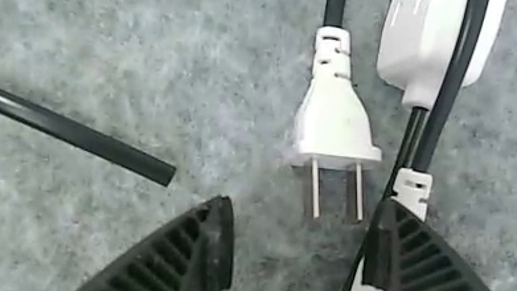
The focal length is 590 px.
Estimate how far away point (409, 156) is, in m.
0.15
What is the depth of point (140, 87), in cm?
14.6
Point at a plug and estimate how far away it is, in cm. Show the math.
Location: (336, 123)
Endpoints: (294, 123), (369, 123)
Span in the image = 369 - 294 = 75 px
Actual span ~ 2.0 cm
Distance from the camera = focal length * actual span / span in the image = 590 * 2.0 / 75 = 15.7 cm
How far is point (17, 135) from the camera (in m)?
0.14
